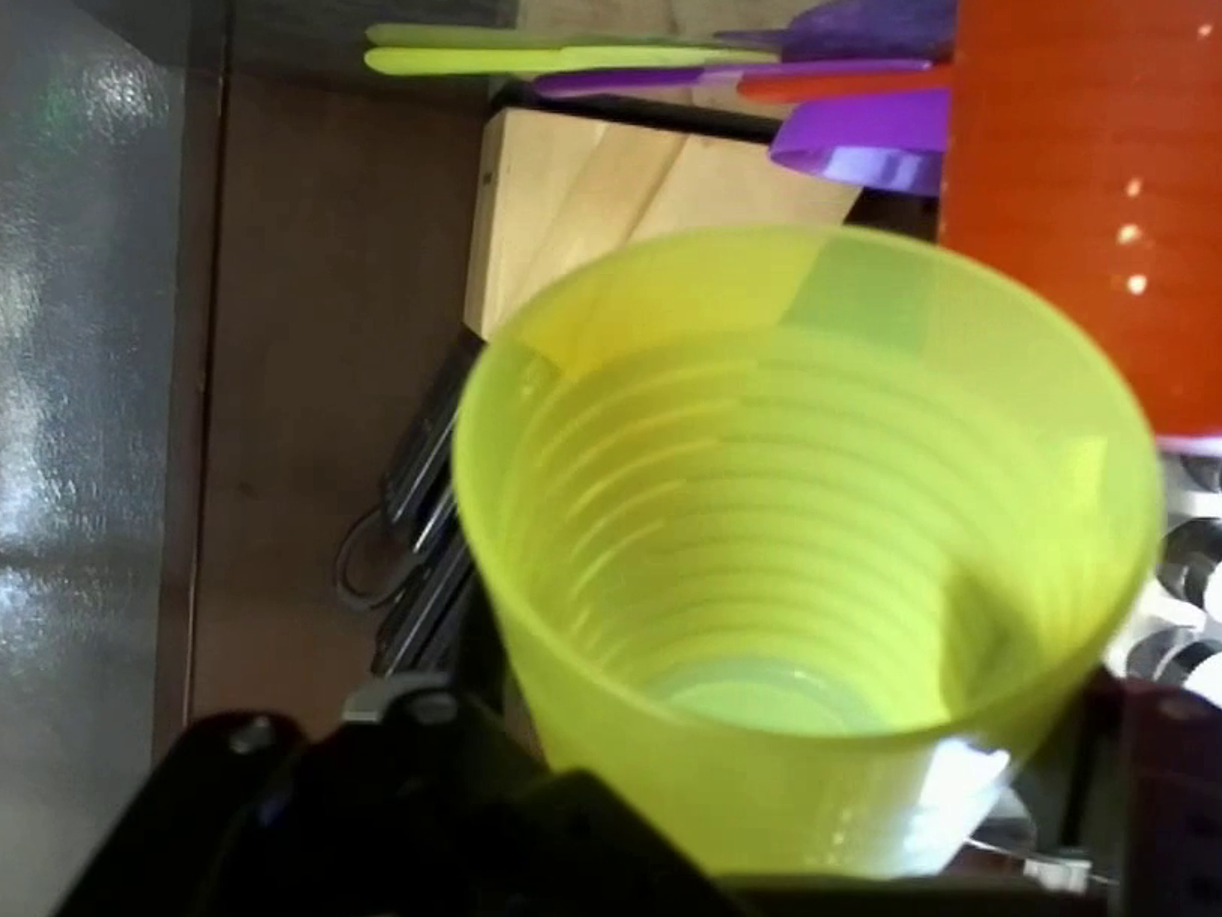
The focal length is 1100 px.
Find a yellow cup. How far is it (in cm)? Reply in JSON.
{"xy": [807, 467], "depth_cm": 17.4}
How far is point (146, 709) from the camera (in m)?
0.726
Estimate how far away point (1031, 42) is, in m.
0.165
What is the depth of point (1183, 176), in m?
0.156
